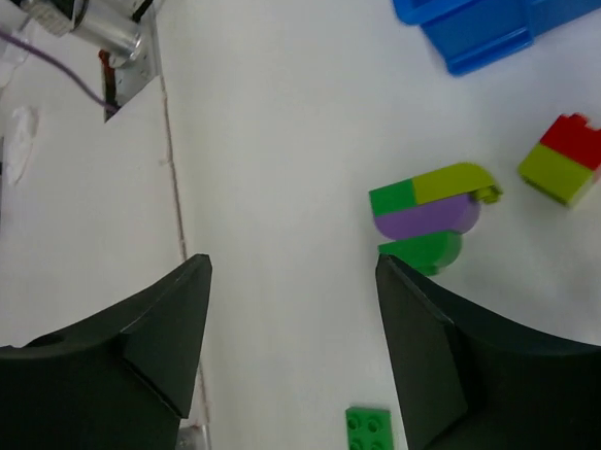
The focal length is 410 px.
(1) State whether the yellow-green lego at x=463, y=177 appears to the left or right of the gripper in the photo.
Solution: Right
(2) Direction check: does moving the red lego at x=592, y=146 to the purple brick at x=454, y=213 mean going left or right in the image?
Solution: Left
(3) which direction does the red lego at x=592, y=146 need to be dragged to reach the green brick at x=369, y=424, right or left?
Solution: Left
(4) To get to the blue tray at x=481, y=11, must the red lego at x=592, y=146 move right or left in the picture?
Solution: Left
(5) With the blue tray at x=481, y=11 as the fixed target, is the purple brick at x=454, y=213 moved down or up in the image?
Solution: Up
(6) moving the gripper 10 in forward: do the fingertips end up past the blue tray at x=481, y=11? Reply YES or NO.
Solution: YES
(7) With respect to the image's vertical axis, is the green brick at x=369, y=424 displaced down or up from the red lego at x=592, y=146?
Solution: Down
